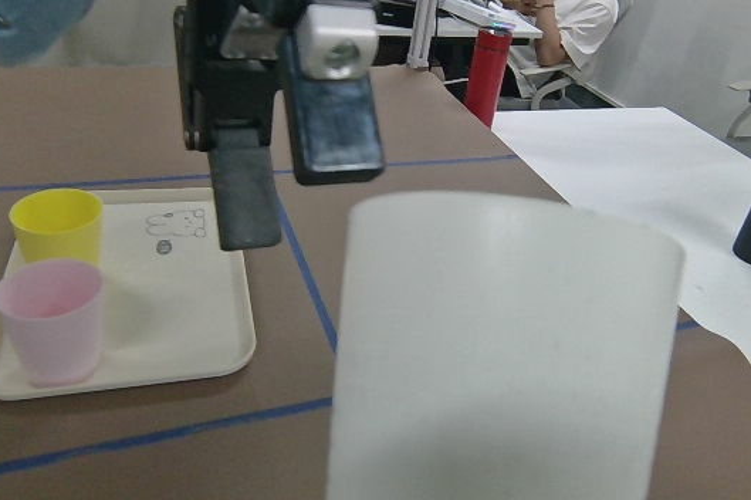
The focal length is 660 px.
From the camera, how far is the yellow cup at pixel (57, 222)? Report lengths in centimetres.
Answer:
It's roughly 58.7 centimetres from the lens.
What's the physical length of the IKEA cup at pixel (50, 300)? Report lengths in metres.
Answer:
Somewhere around 0.096 metres.
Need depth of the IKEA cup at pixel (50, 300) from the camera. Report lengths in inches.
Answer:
That's 21.0 inches.
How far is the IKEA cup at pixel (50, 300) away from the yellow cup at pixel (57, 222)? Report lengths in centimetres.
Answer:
Best guess: 8.5 centimetres.
